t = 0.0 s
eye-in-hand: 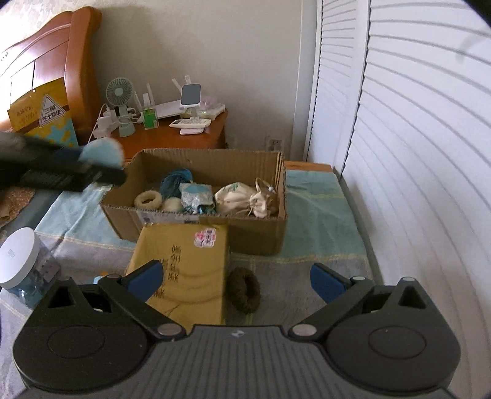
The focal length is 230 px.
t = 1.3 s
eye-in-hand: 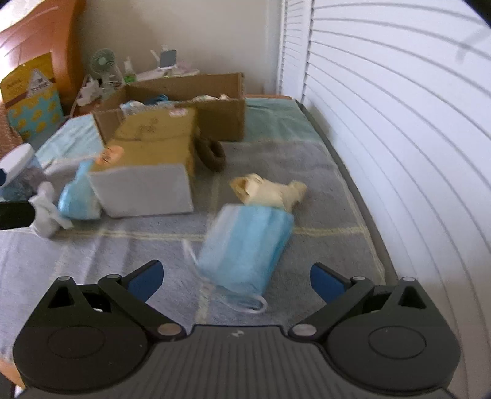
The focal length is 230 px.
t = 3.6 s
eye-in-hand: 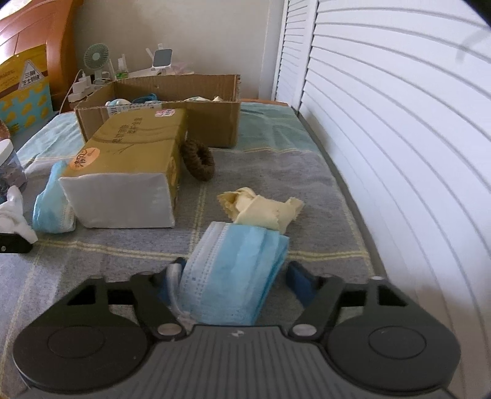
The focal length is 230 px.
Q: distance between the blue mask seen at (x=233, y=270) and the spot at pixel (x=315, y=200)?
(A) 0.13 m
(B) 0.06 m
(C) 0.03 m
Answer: (A)
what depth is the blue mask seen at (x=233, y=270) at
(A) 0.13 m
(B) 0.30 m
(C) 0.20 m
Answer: (A)
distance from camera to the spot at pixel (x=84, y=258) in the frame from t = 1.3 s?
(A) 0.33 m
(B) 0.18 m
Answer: (B)
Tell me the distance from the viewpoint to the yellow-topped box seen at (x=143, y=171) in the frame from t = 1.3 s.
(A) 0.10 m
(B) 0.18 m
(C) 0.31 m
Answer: (B)
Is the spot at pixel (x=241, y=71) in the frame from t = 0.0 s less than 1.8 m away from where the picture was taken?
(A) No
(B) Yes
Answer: (B)
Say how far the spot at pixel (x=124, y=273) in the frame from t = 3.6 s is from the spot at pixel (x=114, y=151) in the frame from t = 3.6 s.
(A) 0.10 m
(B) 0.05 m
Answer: (A)
